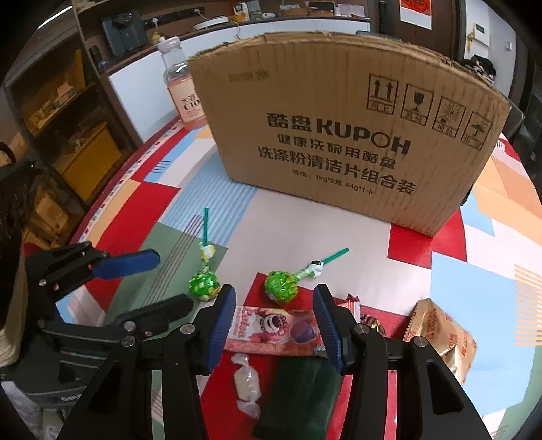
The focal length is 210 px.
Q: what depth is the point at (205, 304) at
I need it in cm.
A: The depth is 16cm.
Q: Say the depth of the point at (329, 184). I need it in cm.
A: Close to 17cm.
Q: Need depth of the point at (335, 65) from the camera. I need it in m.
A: 0.08m.
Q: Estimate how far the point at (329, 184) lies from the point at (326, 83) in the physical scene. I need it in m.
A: roughly 0.09m
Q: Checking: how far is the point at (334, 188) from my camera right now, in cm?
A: It's 17cm away.
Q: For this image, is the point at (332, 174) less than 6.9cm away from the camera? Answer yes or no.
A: No
